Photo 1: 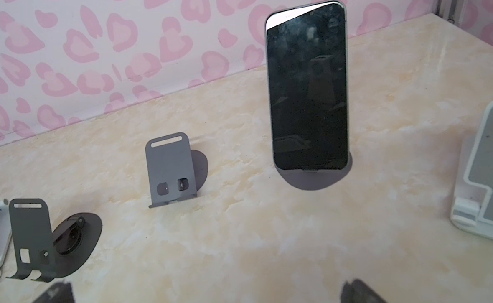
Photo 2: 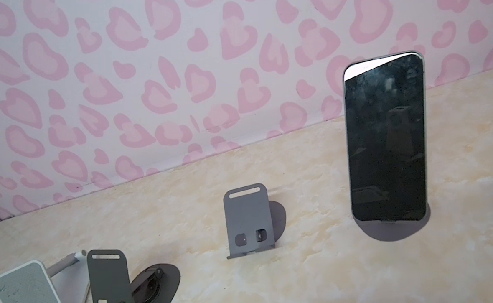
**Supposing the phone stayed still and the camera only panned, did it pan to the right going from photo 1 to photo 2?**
no

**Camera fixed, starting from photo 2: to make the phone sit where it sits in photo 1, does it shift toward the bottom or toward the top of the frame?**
toward the top

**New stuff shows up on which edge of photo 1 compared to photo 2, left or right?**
right

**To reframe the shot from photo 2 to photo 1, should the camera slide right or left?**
right

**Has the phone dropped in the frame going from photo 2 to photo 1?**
no

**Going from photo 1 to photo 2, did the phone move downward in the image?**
yes

